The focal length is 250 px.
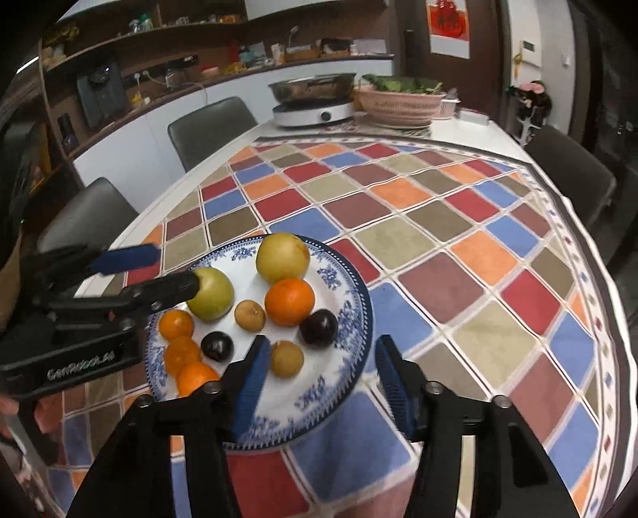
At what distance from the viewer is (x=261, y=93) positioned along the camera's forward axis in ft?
4.349

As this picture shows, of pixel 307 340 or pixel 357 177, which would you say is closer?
pixel 307 340

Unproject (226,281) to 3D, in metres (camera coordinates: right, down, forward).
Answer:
(-0.087, 0.006, 0.211)

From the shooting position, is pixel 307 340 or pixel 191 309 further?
pixel 191 309

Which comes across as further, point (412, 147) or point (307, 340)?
point (412, 147)

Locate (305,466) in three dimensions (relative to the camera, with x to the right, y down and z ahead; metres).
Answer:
(-0.012, 0.131, 0.130)

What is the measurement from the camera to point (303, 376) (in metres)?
0.172

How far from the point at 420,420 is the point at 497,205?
1.181 feet

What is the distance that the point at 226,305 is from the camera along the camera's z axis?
20.8cm

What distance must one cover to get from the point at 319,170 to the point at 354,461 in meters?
0.407

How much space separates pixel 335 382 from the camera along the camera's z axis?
0.159m

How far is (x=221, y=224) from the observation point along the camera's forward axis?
32.9 cm

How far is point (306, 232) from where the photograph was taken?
0.950 feet

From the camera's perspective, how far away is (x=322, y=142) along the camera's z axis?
50.3 cm

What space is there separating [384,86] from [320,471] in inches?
32.28

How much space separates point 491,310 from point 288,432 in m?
0.199

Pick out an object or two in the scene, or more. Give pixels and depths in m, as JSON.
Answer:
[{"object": "plum", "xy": [319, 328], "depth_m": 0.176}, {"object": "blue-and-white plate", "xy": [355, 279], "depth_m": 0.214}]

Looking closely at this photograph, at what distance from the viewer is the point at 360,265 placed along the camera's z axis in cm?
24.4
